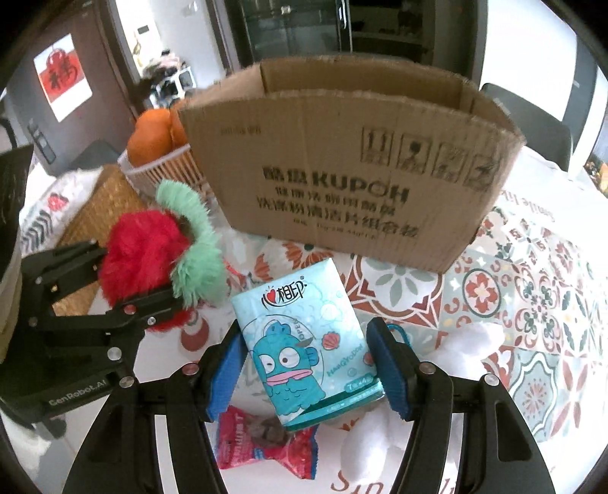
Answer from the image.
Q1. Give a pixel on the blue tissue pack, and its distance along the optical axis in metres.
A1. (304, 349), 0.092 metres

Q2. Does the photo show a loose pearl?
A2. No.

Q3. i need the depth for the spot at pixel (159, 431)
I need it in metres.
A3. About 0.153 metres.

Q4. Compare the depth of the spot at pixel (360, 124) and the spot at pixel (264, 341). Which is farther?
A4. The spot at pixel (360, 124).

